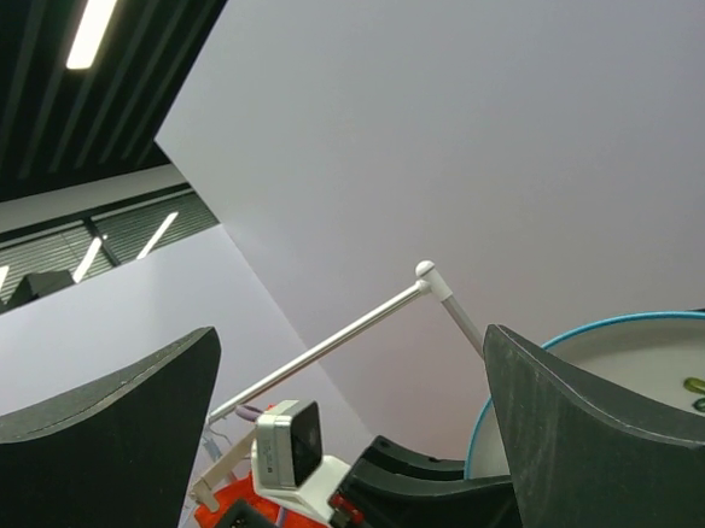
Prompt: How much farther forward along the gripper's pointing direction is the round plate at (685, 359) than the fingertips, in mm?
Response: 26 mm

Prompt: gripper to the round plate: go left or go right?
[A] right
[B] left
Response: A

